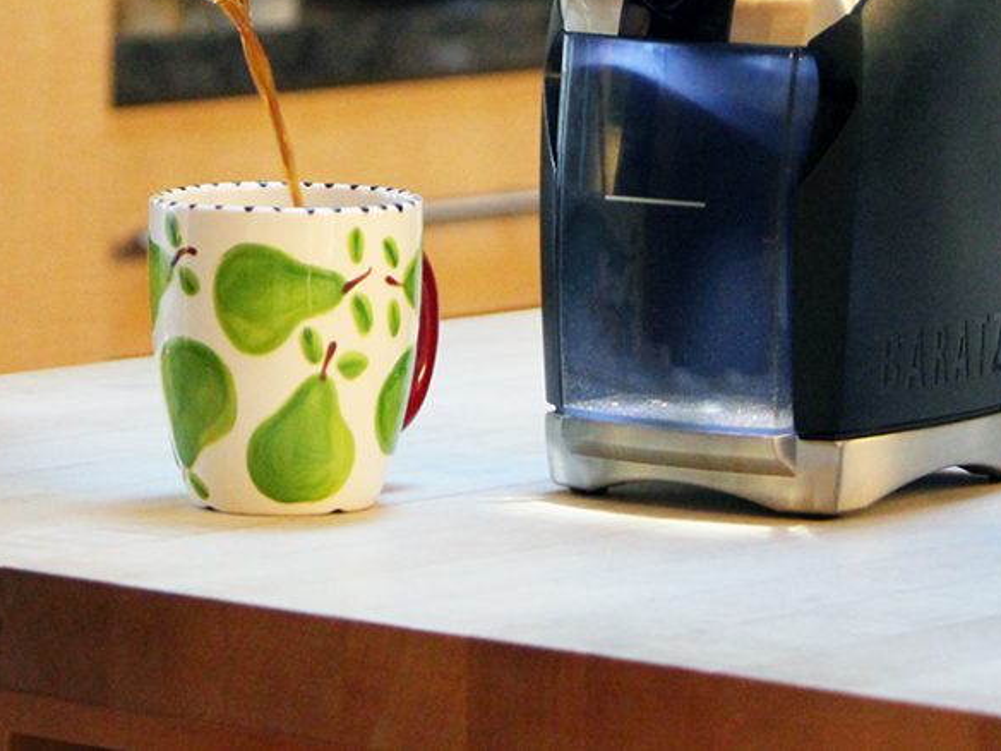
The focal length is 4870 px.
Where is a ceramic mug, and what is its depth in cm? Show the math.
Location: (288, 340)
Opposite edges: (285, 186), (292, 513)
Apparent size = sqrt((292 - 285)^2 + (513 - 186)^2) = 327 px
Physical size ≈ 10.5 cm
Distance from the camera = focal length * physical size / apparent size = 4870 * 10.5 / 327 = 156.4 cm
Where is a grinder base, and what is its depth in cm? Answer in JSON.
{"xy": [791, 458], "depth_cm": 157.9}
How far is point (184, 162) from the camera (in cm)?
264.5
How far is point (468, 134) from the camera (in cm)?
278.1
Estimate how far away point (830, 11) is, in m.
1.570
